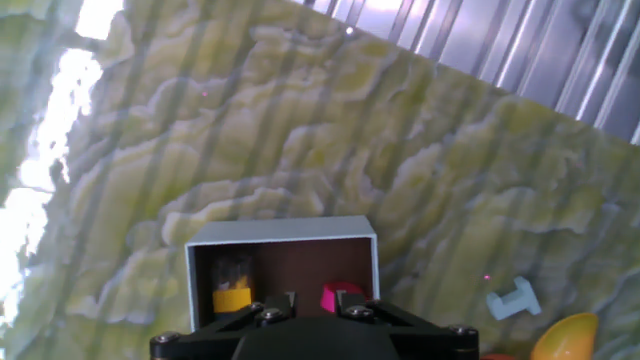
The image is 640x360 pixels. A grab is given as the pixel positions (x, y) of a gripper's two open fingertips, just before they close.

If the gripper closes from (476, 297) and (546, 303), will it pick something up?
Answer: Yes

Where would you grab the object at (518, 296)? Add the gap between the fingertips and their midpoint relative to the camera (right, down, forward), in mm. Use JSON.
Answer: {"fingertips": [[498, 278], [518, 322]], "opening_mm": 47, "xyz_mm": [172, 115, 420]}

